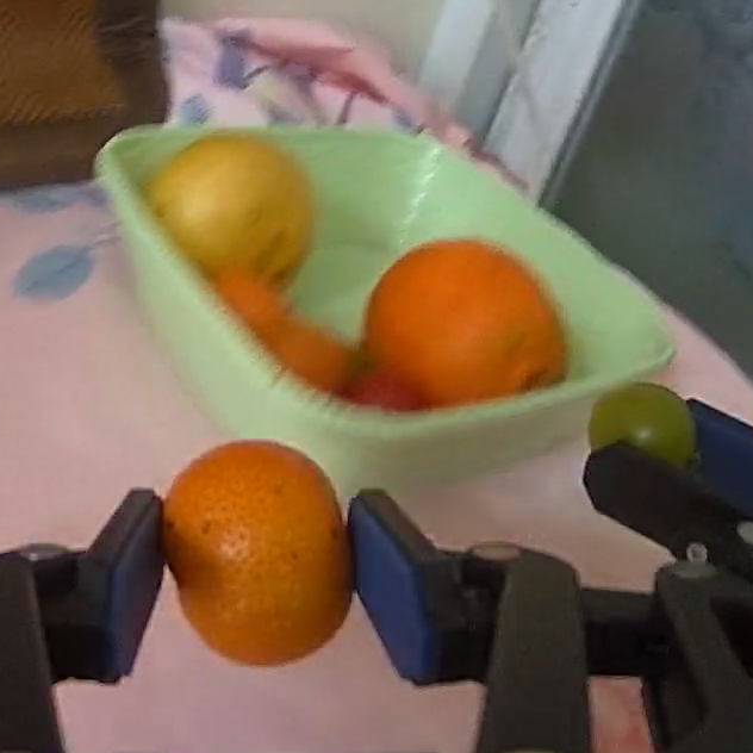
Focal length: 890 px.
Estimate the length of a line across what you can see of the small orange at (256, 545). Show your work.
Actual size ≈ 3.8 cm
Endpoints: (240, 441), (275, 666)
Size in pixels = √((275 - 240)² + (666 - 441)²) = 228 px
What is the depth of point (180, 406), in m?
0.289
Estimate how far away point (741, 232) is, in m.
0.489
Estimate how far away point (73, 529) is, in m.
0.235
